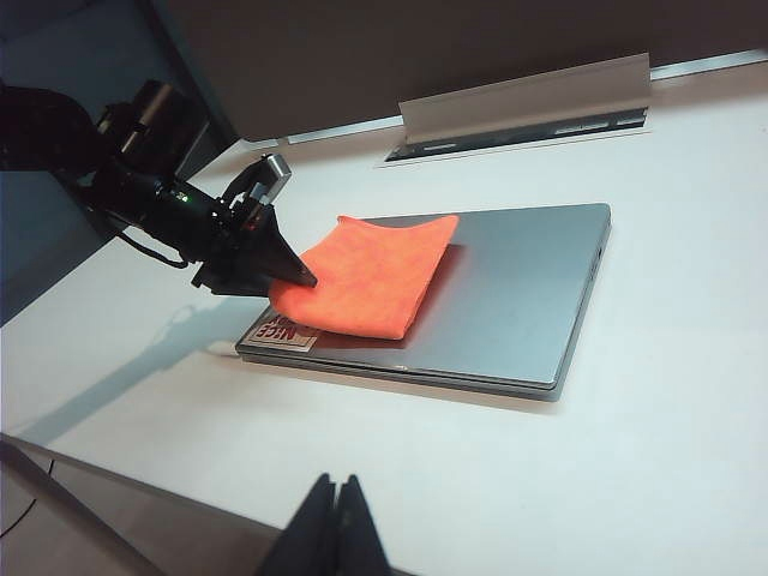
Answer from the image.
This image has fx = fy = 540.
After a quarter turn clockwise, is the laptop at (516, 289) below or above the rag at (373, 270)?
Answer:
below
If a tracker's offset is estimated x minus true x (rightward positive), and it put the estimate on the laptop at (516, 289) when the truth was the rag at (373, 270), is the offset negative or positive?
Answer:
positive
